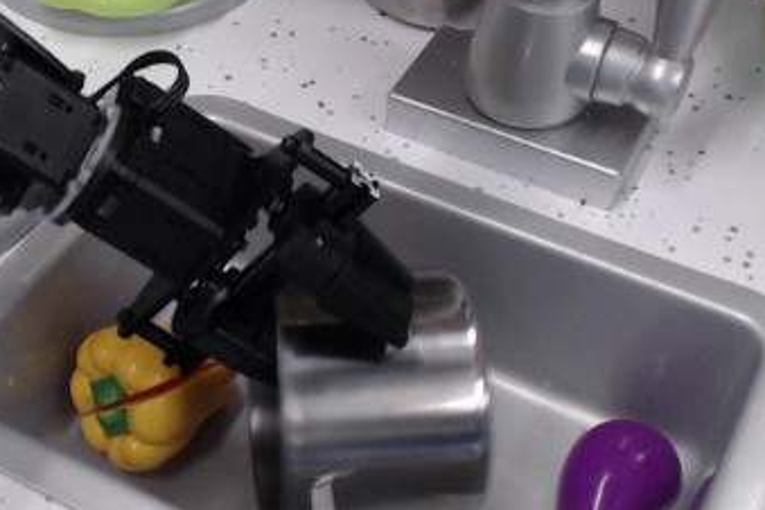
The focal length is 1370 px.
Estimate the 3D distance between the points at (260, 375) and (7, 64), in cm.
12.6
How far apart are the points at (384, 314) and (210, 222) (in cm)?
5.9
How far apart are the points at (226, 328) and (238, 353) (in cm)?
0.9
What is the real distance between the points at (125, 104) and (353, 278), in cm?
8.5
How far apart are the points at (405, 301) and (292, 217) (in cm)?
5.0
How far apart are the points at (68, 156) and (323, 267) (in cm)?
8.0
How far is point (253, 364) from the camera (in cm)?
42.9
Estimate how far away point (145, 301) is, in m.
0.43
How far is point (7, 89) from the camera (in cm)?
38.7
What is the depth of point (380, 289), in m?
0.42
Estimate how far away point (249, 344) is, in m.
0.43
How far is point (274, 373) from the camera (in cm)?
43.1
